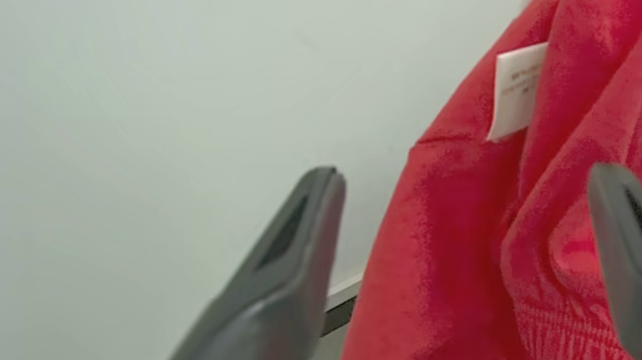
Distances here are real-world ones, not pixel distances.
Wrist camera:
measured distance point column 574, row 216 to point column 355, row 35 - 24.7 in.
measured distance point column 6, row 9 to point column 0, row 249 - 8.4 in.
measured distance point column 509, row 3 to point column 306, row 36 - 14.0 in.
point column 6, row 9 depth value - 21.2 in.
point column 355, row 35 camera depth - 29.1 in.
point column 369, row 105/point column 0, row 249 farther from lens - Point column 369, row 105.
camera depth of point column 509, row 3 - 34.1 in.
